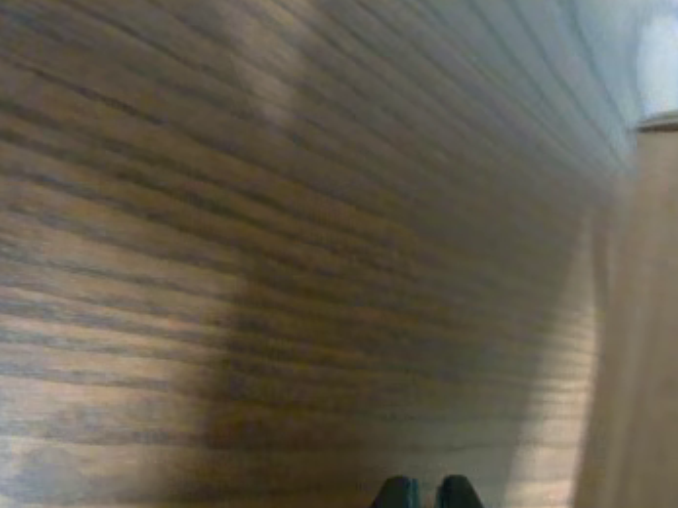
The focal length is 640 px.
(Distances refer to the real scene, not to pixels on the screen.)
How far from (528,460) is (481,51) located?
192 millimetres

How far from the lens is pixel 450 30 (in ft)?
0.569

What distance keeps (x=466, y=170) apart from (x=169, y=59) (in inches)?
4.00

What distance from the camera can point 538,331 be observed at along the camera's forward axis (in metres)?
0.260

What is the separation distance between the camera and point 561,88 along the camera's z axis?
0.226 m

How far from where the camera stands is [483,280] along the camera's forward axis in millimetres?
217

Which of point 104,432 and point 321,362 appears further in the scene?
point 321,362

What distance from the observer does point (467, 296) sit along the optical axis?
21.1 cm

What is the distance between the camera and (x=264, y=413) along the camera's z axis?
6.15 inches

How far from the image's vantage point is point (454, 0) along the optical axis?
0.171 m

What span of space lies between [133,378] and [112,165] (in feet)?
0.136

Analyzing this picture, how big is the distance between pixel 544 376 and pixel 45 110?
23.2 centimetres

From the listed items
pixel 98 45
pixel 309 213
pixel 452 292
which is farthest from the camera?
pixel 452 292

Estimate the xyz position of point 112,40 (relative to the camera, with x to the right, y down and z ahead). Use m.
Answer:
(-0.037, -0.035, 0.112)

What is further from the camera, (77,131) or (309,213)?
(309,213)

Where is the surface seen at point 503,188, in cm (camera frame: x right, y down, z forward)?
(5.6, -2.2, 21.2)

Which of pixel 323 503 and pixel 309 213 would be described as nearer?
pixel 309 213

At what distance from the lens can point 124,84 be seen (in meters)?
0.115

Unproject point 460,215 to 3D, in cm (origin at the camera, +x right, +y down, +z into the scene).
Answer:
(3.8, -1.2, 19.7)

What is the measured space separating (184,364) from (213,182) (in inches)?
1.50

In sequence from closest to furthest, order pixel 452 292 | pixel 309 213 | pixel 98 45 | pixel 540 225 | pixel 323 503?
pixel 98 45 < pixel 309 213 < pixel 323 503 < pixel 452 292 < pixel 540 225

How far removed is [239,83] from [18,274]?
53mm

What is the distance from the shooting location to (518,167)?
21.7cm
